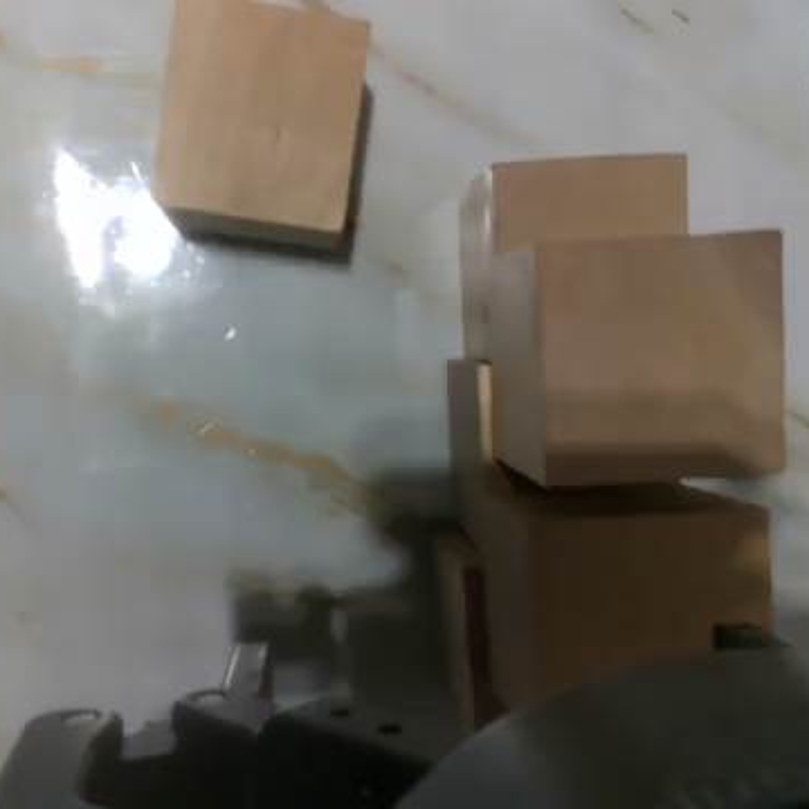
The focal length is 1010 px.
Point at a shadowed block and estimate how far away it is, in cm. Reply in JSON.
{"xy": [637, 322], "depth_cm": 24.3}
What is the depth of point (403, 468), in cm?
36.5
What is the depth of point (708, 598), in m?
0.257
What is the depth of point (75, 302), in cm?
35.3
